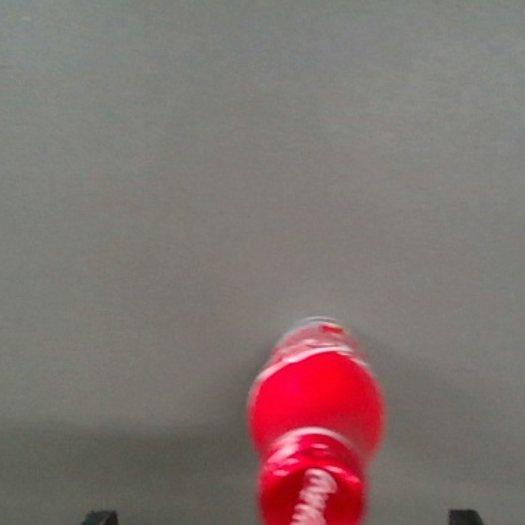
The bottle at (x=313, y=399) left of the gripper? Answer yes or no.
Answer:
No.
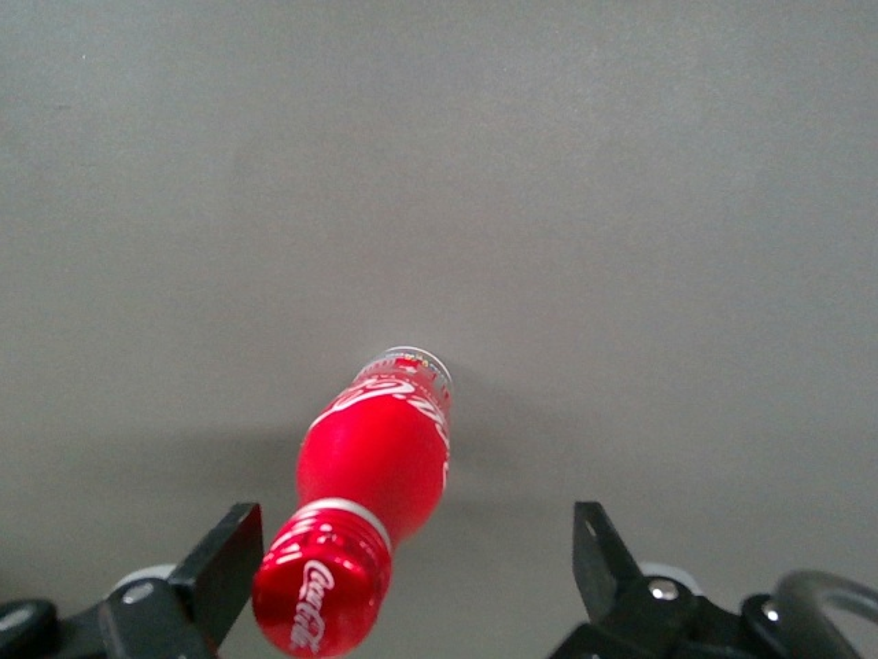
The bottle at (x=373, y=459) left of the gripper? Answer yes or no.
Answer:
Yes.
